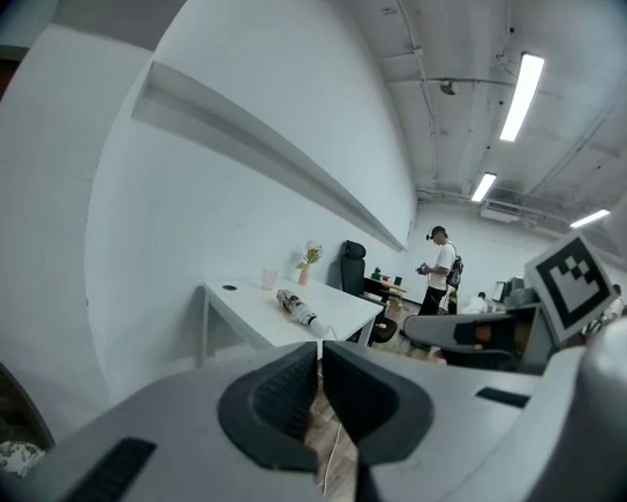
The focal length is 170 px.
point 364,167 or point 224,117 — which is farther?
point 364,167

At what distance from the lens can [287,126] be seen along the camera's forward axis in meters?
0.736

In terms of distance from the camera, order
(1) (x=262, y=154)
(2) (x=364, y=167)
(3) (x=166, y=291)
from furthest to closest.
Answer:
(2) (x=364, y=167) → (1) (x=262, y=154) → (3) (x=166, y=291)

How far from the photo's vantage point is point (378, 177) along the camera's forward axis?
1775mm

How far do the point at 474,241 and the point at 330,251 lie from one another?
4.875 meters

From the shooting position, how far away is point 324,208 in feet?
4.518

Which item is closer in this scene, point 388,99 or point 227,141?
point 227,141

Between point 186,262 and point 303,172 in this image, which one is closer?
point 186,262

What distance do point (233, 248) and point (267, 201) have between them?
0.325 metres

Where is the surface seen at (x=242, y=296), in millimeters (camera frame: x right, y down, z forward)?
(-303, 192, 700)

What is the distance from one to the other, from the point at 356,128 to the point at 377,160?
0.549 m

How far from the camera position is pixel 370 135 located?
56.97 inches

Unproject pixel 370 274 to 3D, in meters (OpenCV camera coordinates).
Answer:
(0.900, 0.365, 2.652)

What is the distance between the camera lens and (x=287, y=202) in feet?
3.494

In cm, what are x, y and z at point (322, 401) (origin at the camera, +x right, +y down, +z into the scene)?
(5.7, 106.1, 100.1)

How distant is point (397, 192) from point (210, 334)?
9.411 feet

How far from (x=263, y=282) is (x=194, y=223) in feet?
1.392

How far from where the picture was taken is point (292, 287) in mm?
1007

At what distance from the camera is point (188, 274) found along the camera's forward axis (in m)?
0.679

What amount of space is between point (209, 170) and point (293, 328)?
735 mm

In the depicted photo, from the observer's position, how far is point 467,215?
3.950 m

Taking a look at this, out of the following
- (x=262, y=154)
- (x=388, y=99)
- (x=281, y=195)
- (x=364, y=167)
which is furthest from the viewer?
(x=388, y=99)

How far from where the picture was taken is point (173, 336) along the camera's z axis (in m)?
0.643
